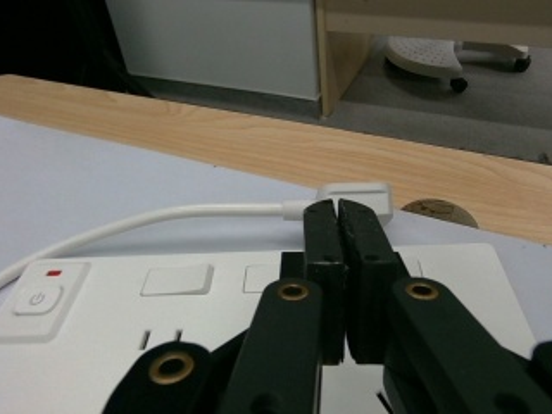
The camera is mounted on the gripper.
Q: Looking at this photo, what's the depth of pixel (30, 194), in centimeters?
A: 26.9
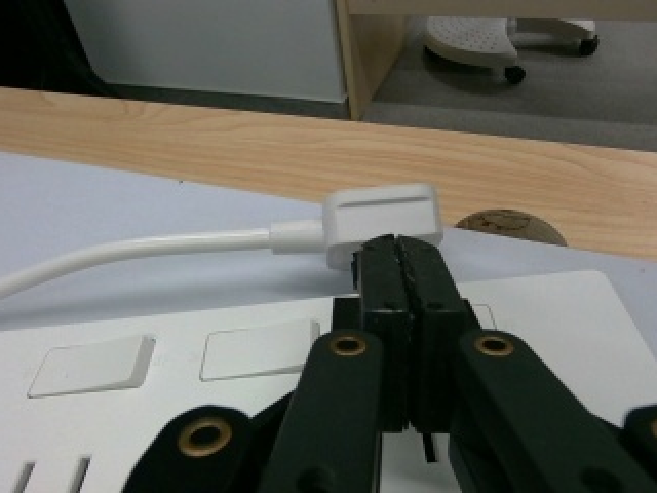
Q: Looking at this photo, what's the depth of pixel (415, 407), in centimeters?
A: 7.6
